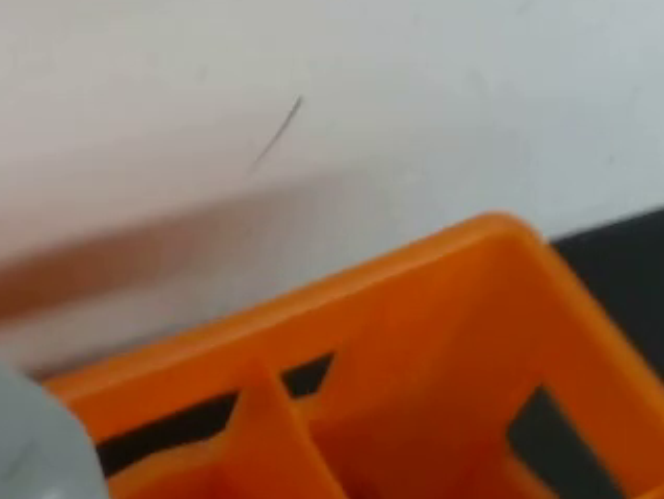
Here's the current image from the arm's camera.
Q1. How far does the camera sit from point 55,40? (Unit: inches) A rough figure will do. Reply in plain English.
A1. Measured from the camera, point 55,40 is 10 inches away.

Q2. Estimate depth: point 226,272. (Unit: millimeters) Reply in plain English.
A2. In this image, the depth of point 226,272 is roughly 385 millimeters.

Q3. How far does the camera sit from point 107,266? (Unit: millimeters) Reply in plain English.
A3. Seen from the camera, point 107,266 lies at a depth of 350 millimeters.

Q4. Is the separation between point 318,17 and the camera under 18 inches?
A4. yes

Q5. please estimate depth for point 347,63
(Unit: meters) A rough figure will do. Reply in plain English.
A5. From the viewpoint of this photo, point 347,63 is 0.32 meters away.

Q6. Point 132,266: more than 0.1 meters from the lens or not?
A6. yes

